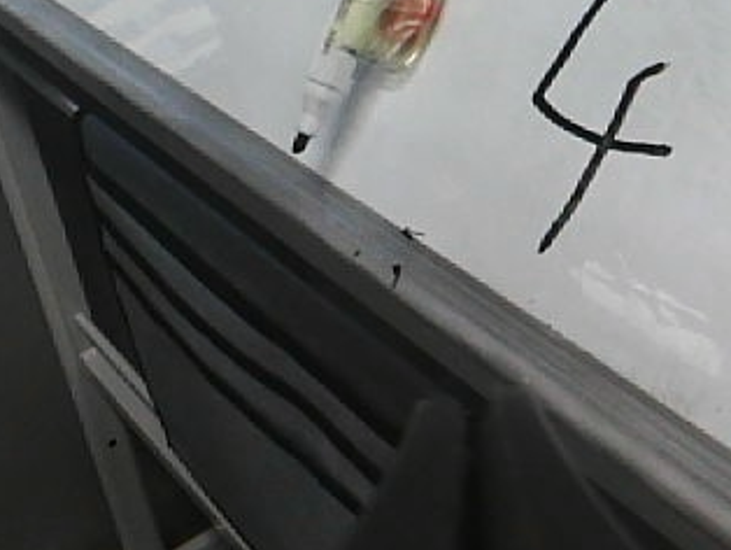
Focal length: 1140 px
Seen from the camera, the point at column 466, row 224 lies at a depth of 35.2 cm.
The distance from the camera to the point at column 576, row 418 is 30.1 cm.
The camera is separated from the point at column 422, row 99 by 37.9 cm.
